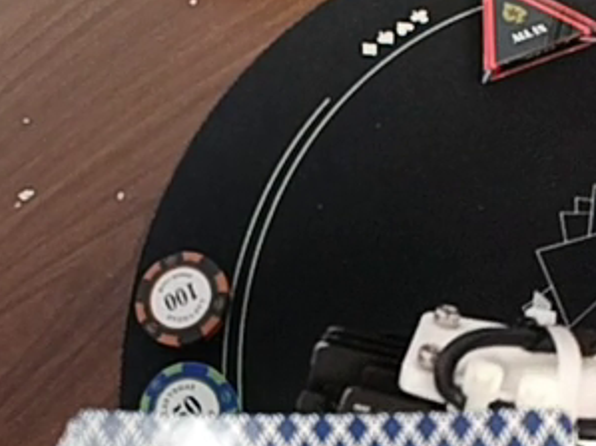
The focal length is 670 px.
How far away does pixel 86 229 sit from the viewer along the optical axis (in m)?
0.307

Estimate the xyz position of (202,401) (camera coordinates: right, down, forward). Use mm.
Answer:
(-37, 68, 249)

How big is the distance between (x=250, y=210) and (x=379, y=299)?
70mm

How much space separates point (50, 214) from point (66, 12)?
139mm

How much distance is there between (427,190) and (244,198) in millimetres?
80

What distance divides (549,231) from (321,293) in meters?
0.098

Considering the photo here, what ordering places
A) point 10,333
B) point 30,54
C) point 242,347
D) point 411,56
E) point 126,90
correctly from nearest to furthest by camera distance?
point 242,347, point 10,333, point 411,56, point 126,90, point 30,54

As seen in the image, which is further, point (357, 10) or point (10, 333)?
point (357, 10)

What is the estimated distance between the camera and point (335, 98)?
1.021ft

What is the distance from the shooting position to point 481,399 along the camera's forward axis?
128mm

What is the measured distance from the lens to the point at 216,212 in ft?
0.970

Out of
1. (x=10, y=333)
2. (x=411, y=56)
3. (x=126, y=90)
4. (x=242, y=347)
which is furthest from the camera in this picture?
(x=126, y=90)

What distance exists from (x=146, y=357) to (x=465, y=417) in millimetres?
220

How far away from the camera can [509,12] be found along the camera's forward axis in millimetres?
311

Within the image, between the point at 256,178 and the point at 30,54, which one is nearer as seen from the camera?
the point at 256,178

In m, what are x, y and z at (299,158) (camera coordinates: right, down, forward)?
(0.001, -0.029, 0.300)

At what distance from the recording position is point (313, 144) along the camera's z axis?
11.88 inches

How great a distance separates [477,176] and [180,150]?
13.8 cm

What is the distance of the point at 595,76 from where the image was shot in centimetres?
29.5

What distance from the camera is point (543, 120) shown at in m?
0.289

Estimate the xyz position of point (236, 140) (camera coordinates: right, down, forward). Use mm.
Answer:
(-29, -39, 310)

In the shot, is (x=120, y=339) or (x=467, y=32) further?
(x=467, y=32)

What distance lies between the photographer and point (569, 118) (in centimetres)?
28.8
